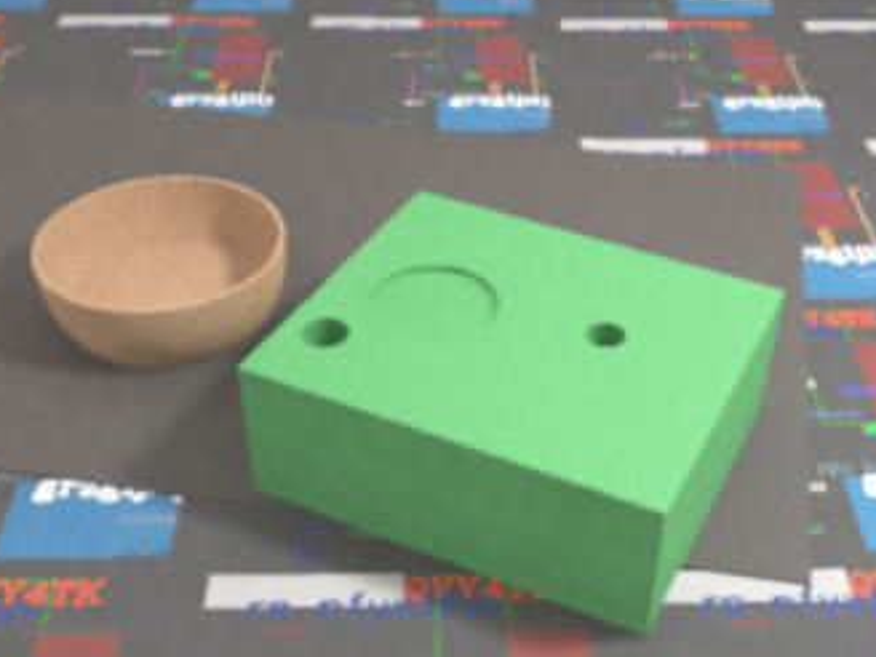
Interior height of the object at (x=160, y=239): 31 millimeters
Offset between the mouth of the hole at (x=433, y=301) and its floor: 3 millimeters
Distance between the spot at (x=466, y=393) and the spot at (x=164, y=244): 230 millimeters
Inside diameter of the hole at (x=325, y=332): 18 millimeters
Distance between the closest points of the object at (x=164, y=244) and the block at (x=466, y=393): 45 millimeters
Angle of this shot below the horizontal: 37°
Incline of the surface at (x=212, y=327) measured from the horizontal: 82°
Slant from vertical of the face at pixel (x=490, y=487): 0°
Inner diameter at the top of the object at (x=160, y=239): 103 millimeters
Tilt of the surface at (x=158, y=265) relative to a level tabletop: 0°
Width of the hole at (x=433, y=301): 49 millimeters
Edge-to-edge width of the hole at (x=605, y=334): 15 millimeters
